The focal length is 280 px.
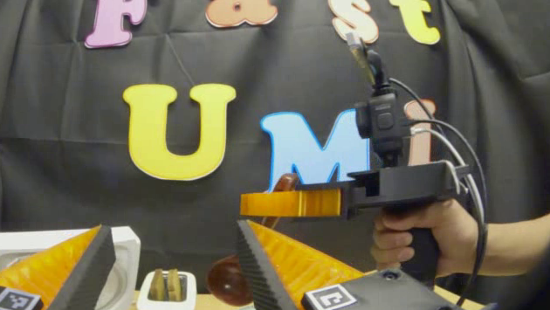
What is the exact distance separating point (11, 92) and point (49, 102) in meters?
0.137

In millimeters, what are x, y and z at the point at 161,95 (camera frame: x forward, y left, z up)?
(532, 233, 140)

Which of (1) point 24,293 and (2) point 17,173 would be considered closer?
(1) point 24,293

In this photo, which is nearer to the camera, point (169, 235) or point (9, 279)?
point (9, 279)

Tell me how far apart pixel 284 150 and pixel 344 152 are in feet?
0.475

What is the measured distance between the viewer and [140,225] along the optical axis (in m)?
0.553

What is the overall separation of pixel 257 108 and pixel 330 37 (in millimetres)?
275

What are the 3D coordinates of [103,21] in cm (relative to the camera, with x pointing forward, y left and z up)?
(51.1, 40.2, 37.2)

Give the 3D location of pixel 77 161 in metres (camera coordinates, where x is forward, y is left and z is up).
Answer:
(0.508, 0.430, -0.034)

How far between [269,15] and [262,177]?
0.424 meters

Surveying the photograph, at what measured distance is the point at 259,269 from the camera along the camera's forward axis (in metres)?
0.103

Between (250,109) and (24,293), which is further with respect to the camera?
(250,109)

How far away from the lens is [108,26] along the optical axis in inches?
20.35

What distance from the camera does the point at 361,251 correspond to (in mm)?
682

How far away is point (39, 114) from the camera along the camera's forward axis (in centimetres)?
47.9

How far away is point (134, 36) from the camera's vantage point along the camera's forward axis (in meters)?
0.523

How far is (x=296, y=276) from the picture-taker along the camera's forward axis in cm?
9.4

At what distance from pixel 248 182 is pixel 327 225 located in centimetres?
23.2

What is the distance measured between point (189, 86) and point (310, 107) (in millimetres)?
274

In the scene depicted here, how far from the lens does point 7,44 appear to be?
43.0cm

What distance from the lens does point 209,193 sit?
0.578 meters

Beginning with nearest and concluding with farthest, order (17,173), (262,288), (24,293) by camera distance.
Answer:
1. (24,293)
2. (262,288)
3. (17,173)

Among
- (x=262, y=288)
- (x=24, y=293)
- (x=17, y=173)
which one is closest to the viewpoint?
(x=24, y=293)
